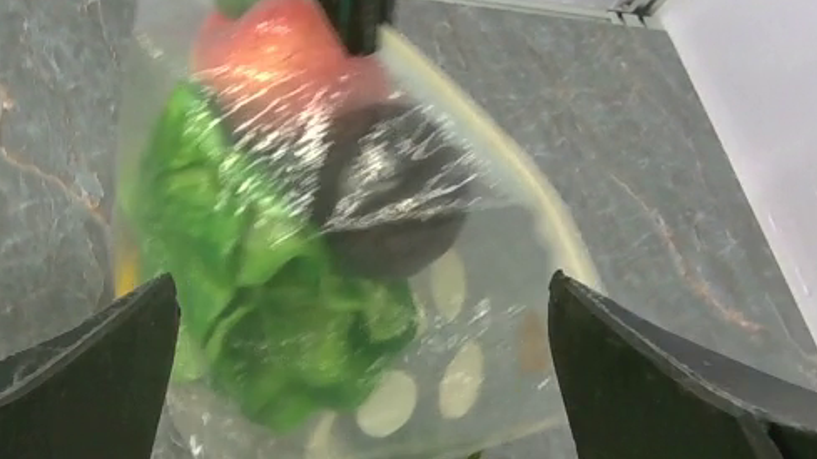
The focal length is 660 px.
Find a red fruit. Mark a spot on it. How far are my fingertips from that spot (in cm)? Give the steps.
Where the fingertips would meet: at (362, 298), depth ≈ 14.9 cm
Red fruit: at (276, 67), depth ≈ 22.3 cm
Forward = object depth − fingertip depth = 22.3 − 14.9 = 7.4 cm
Right of the fingertips ≈ -3.0 cm
Down from the fingertips ≈ -6.8 cm
Straight-line distance = √(forward² + right² + down²) = √(7.4² + (-3.0)² + (-6.8)²) = 10.5 cm
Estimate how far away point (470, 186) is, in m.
0.195
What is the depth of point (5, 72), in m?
0.450
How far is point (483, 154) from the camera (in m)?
0.194
